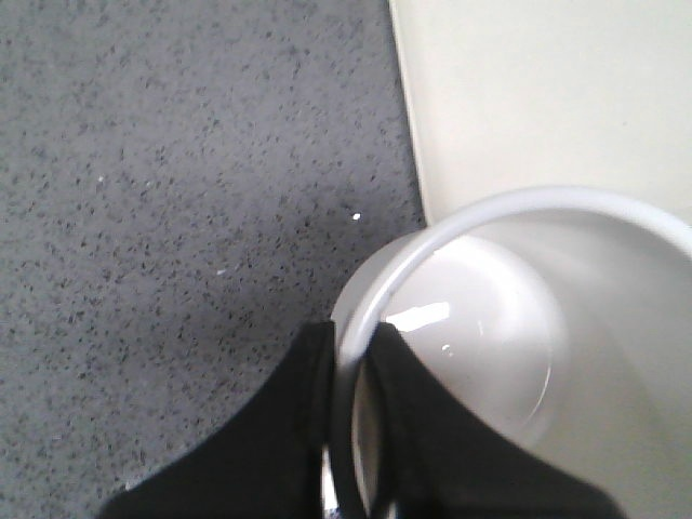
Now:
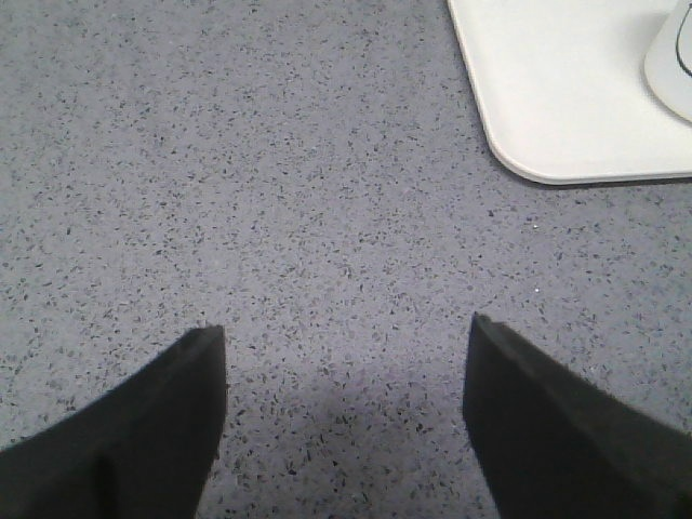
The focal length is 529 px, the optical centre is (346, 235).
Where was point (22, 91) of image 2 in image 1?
out of view
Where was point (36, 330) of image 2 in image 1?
out of view
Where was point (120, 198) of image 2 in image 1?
[32, 310]
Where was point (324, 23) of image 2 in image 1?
[243, 42]
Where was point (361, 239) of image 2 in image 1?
hidden
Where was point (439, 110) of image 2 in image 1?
[375, 168]
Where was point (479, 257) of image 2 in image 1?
hidden
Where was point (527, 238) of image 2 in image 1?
hidden
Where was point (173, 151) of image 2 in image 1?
[82, 244]
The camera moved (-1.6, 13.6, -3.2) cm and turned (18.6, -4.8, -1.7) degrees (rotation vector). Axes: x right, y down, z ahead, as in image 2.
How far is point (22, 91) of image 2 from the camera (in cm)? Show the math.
In image 1: out of view, so can't triangulate
Estimated depth ≈ 31.6 cm
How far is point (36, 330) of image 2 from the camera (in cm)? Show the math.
In image 1: out of view, so can't triangulate
Estimated depth ≈ 24.2 cm
